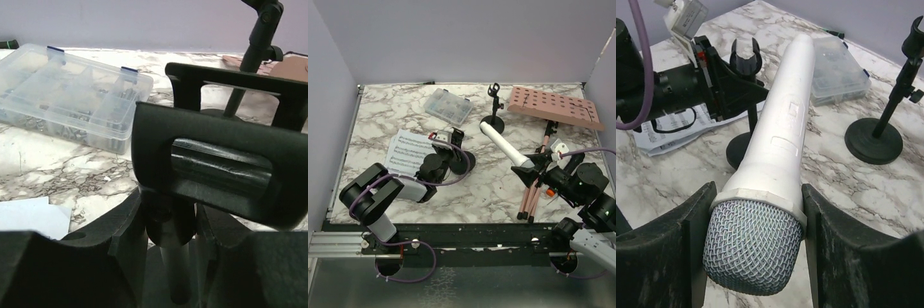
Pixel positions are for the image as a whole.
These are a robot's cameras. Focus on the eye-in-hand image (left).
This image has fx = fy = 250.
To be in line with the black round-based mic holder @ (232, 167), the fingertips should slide 2.1 centimetres right.
